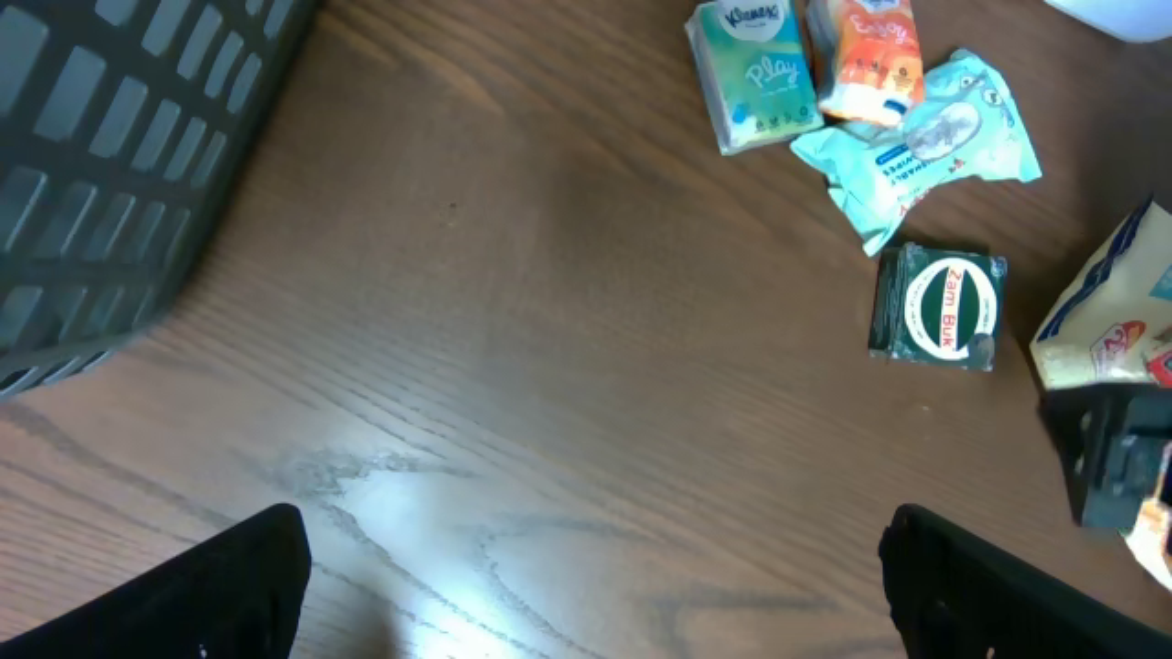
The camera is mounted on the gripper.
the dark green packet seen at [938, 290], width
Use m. Just about 0.066 m.
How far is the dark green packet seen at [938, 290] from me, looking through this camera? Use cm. The depth is 32.2 cm.
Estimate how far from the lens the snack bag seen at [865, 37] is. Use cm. It's 28.8 cm away.
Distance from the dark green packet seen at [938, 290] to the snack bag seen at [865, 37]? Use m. Around 0.137 m.
